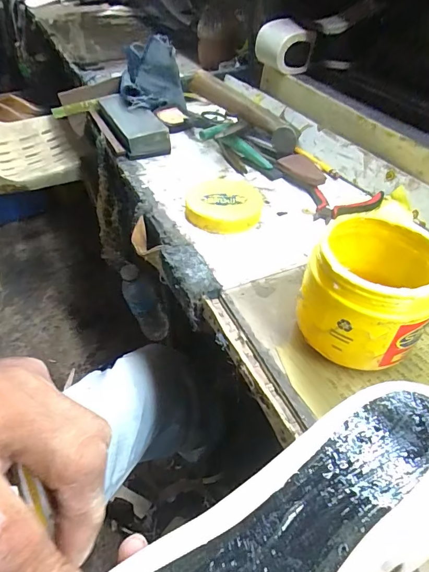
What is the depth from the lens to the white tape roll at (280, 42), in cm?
61.9
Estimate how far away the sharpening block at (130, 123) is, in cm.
59.6
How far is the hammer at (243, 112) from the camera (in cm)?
53.8
